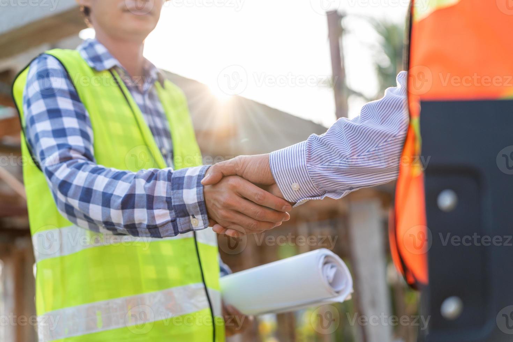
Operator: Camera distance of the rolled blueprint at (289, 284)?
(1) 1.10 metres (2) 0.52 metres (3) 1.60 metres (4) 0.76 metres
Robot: 3
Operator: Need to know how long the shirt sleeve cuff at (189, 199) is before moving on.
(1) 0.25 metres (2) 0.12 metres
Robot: 2
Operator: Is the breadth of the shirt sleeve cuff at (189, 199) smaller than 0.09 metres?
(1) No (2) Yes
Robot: 2
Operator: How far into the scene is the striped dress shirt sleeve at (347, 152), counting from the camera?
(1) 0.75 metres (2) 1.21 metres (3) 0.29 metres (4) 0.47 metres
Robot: 2
